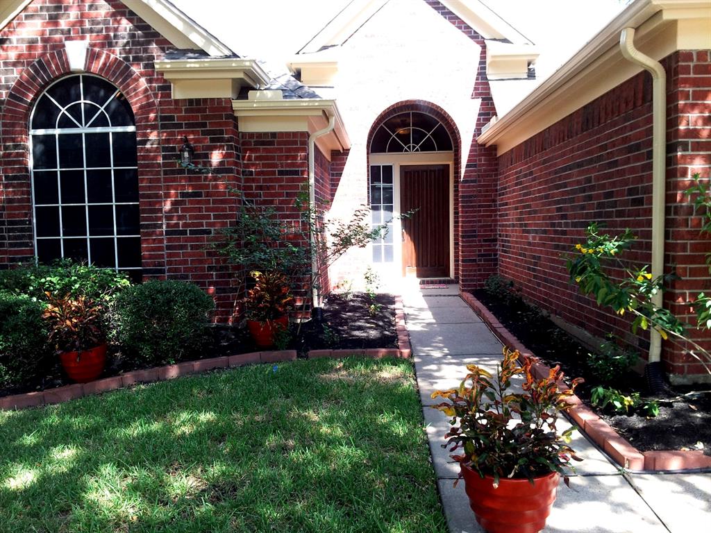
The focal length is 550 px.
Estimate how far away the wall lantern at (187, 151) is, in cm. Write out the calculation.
Edges: (187, 136), (184, 167)
Actual size ~ 39.2 cm
Size in the image = sqrt((187 - 184)**2 + (167 - 136)**2) = 31 px
Depth = focal length * actual size / size in the image = 550 * 39.2 / 31 = 695.5 cm
